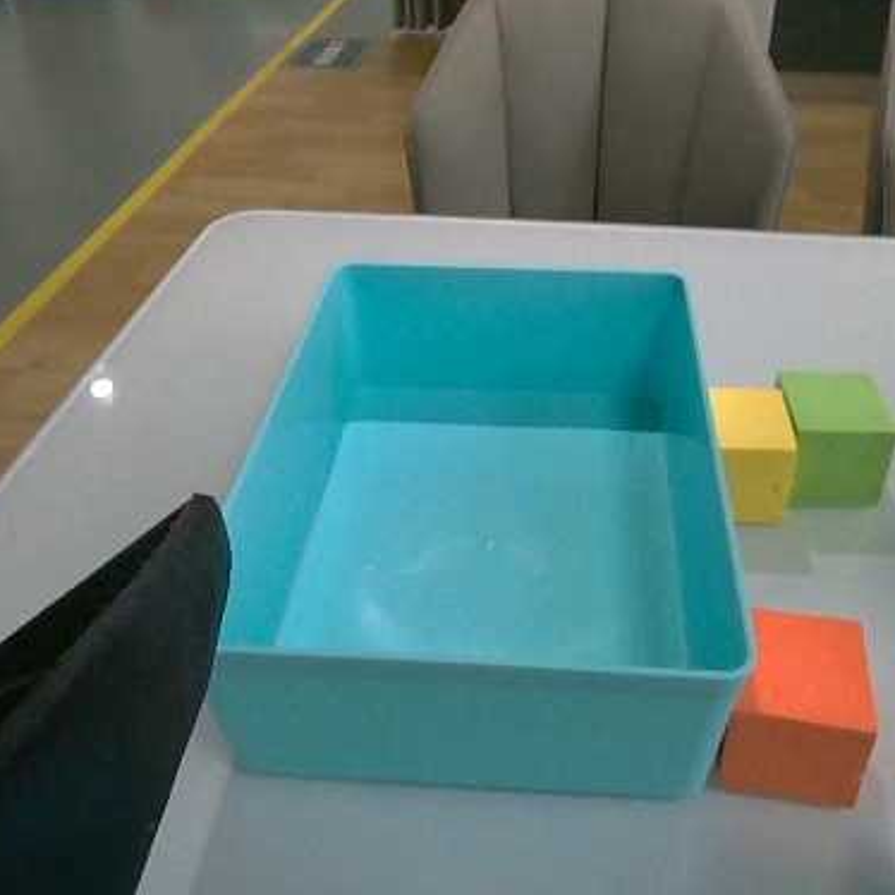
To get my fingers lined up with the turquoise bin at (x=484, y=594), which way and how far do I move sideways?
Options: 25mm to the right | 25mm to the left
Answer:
25mm to the left
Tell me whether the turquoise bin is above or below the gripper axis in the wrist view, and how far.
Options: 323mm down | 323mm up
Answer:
323mm down
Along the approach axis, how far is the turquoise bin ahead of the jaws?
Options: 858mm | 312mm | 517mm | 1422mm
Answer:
312mm
